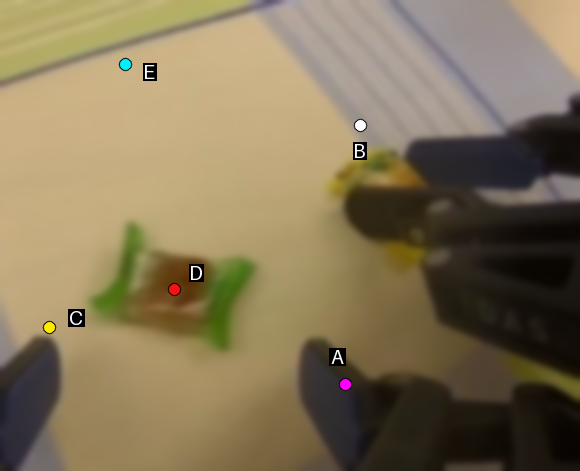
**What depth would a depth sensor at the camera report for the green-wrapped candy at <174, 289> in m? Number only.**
0.180

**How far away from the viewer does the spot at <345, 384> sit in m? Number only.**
0.111

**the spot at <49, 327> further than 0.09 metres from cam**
yep

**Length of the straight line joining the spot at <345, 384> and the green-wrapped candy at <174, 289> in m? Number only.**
0.082

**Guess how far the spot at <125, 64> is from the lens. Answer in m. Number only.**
0.234

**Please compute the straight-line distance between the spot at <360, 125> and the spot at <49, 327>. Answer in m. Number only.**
0.141

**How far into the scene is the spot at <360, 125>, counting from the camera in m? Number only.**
0.246

